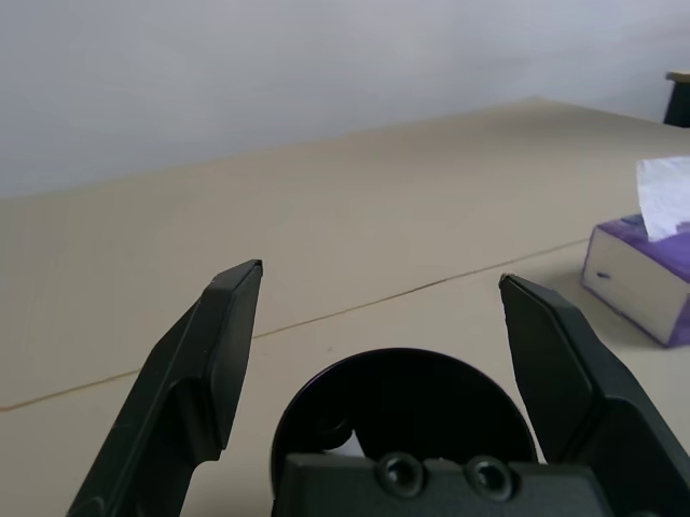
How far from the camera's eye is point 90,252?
539 millimetres

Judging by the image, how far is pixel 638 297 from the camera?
1.022ft

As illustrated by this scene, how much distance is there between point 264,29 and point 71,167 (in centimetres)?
41.8

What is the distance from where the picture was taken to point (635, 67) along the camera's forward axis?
1046 mm

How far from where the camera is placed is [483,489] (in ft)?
0.19

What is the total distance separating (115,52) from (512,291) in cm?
77.4

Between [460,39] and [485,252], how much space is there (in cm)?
61.4

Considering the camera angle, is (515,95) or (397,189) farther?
(515,95)

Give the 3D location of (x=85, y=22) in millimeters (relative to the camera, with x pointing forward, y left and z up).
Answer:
(647, 399, 369)

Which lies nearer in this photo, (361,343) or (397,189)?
(361,343)

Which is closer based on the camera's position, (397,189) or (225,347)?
(225,347)

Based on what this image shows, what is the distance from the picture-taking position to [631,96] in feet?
3.55

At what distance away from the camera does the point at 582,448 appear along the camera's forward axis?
8.5cm

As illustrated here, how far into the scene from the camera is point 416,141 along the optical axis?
771 mm

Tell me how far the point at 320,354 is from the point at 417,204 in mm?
284

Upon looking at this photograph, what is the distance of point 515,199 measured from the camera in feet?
1.75

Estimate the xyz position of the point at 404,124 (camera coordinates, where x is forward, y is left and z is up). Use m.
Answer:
(0.882, -0.125, 0.285)

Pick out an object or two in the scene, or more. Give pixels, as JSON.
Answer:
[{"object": "cup", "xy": [403, 397]}]
